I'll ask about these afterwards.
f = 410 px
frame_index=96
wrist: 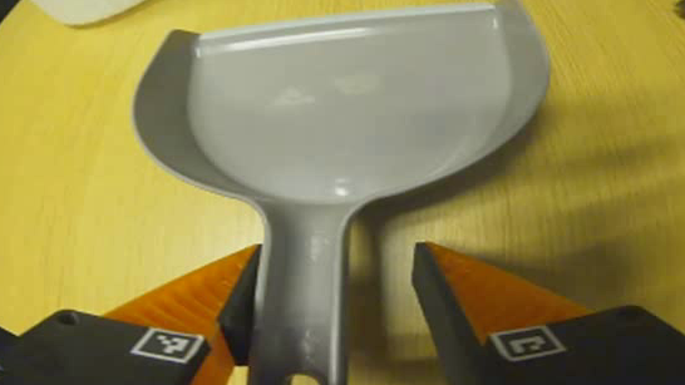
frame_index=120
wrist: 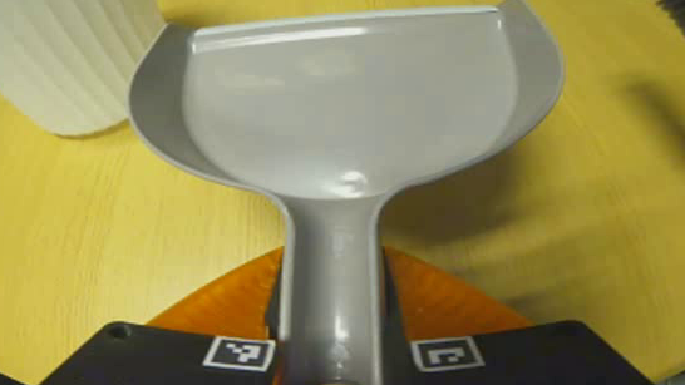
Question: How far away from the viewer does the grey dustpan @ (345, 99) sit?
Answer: About 189 mm

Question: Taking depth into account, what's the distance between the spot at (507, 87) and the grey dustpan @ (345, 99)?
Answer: About 80 mm

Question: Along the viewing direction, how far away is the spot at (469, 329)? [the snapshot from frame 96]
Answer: About 90 mm

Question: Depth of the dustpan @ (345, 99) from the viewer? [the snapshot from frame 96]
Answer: About 191 mm

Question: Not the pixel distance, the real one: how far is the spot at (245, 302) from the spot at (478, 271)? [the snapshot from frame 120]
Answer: About 147 mm

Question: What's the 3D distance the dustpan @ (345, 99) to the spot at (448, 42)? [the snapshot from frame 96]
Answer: About 65 mm

